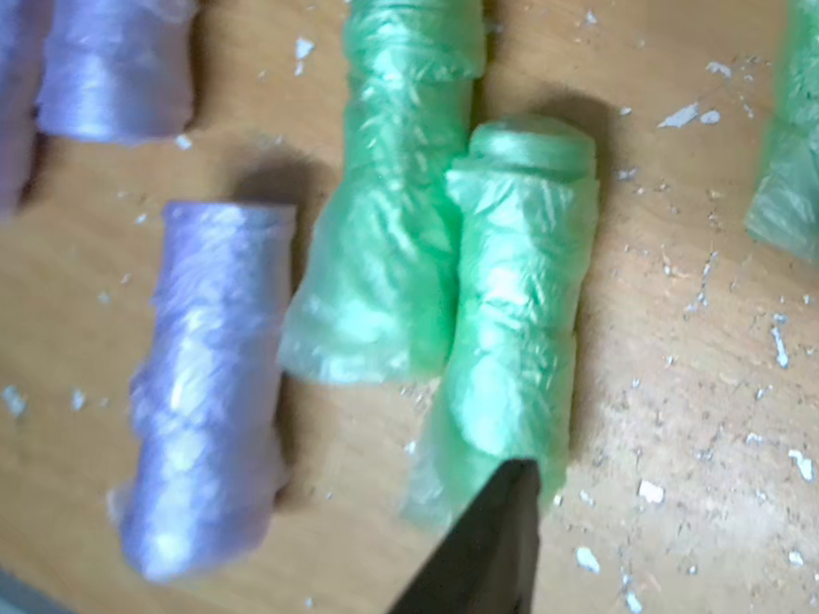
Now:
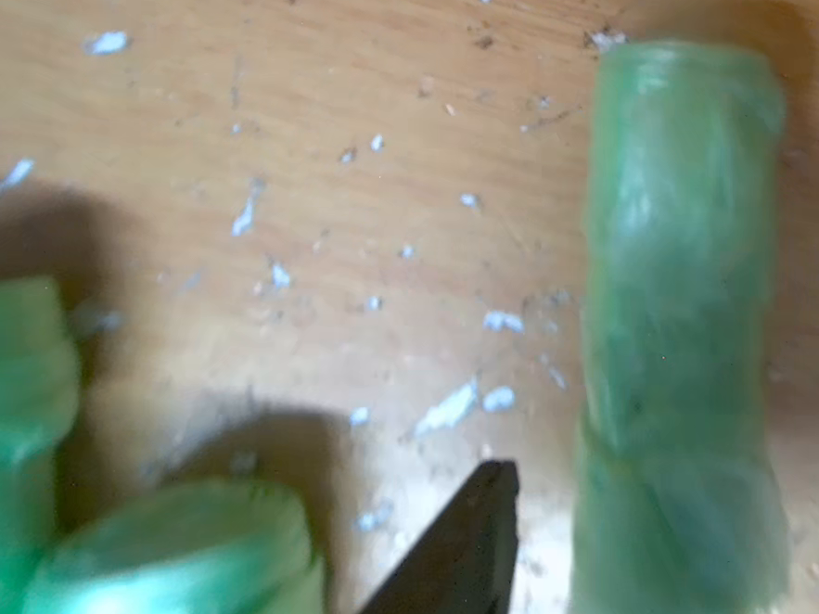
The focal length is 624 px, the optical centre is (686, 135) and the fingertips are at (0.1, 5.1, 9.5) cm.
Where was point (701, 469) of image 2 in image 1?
out of view
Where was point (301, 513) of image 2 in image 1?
[594, 146]
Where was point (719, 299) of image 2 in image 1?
out of view
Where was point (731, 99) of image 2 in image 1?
out of view
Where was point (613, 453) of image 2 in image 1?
[791, 126]
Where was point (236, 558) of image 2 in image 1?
[566, 145]
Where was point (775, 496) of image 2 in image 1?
out of view
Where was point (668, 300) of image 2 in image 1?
out of view
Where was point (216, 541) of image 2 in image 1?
[557, 134]
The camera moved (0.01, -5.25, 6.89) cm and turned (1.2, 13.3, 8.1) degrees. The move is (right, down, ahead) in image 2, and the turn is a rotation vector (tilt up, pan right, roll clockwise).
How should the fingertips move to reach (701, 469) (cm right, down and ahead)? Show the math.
Match in image 1: out of view, so can't triangulate
Depth ≈ 10.6 cm
Right of the camera ≈ 0.3 cm
Down from the camera ≈ 5.3 cm
From the fingertips = (right, down, depth) - fingertips = (0.3, 5.3, 10.6) - (0.1, 5.1, 9.5) = (0.2, 0.2, 1.1) cm
If I closed now, would that point be between the fingertips? maybe
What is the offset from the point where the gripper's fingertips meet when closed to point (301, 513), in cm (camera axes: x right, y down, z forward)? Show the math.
Match in image 1: (594, 146)
Lens distortion: small
With the camera's turn undone = (594, 146) rotated by (-1.2, -13.3, -8.1) degrees = (442, 185)
Disparity in y = 185 - 513 = -328 px
Pixels from centre = 185 - 135 = 50 px
Depth = (focal length * move down - pixels from centre * move ahead) / disparity = (624 * (-5.25) - 50 * 6.89) / (-328) = (-3276 - 344.5) / (-328) = -3620.5 / (-328) = 11.0 cm
Right of the camera ≈ -6.8 cm
Down from the camera ≈ 6.2 cm
From the fingertips = (right, down, depth) - fingertips = (-6.8, 6.2, 11.0) - (0.1, 5.1, 9.5) = (-6.9, 1.1, 1.5) cm
If I closed now, would that point be between the fingertips? no
